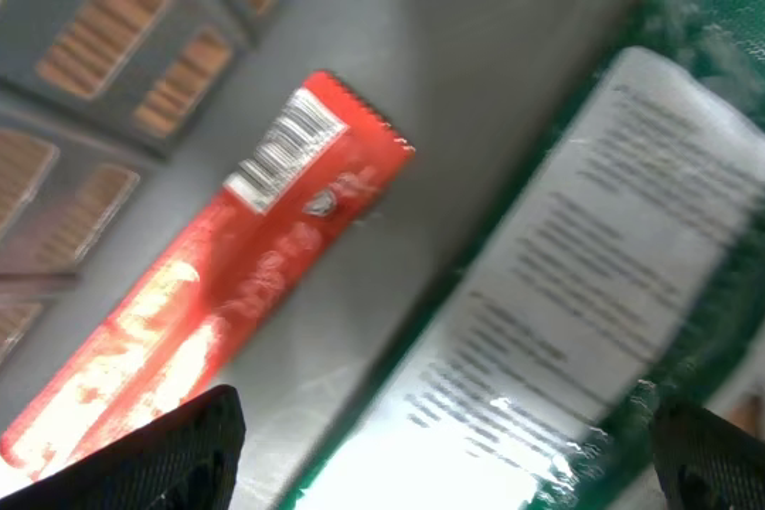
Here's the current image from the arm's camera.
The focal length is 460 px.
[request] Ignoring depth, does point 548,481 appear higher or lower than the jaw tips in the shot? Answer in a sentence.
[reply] Point 548,481 is lower in the shot.
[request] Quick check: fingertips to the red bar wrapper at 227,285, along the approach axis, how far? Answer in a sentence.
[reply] Projected onto the approach axis, the distance from the fingertips to the red bar wrapper at 227,285 comes to 1.2 inches.
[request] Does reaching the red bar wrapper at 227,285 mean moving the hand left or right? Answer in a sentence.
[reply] With respect to the fingers, the red bar wrapper at 227,285 is located on the left.
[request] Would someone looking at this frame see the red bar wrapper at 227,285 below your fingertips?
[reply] No.
